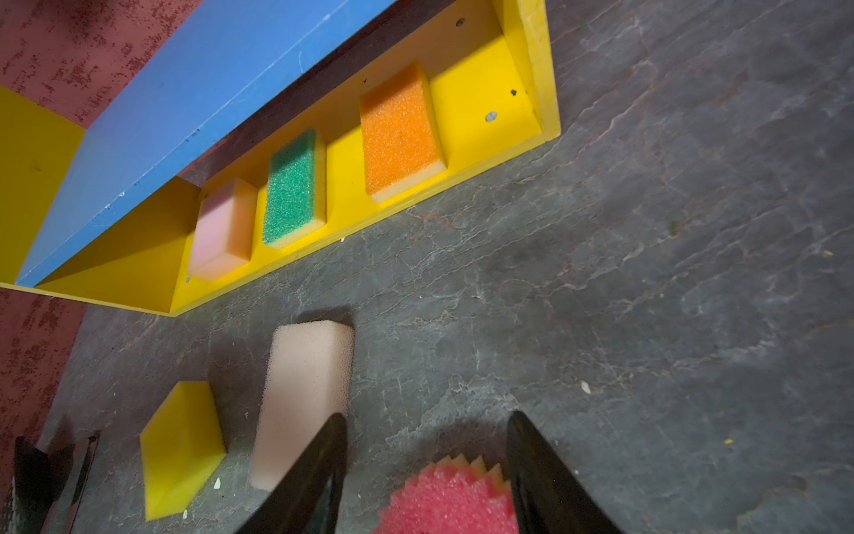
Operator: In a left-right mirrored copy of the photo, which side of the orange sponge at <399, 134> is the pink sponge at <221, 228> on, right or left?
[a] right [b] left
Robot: [a]
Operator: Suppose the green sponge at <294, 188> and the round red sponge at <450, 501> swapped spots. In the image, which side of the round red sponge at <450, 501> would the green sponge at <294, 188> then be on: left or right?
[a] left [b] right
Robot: [b]
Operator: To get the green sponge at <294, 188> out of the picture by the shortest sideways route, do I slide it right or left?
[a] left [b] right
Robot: [a]
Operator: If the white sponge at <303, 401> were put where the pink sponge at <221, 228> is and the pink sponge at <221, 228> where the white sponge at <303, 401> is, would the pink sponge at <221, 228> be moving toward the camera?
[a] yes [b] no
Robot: [a]
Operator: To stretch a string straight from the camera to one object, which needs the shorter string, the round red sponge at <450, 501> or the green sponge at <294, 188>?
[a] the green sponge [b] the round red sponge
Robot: [b]
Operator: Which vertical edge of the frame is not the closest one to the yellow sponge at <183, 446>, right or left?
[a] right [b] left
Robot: [a]
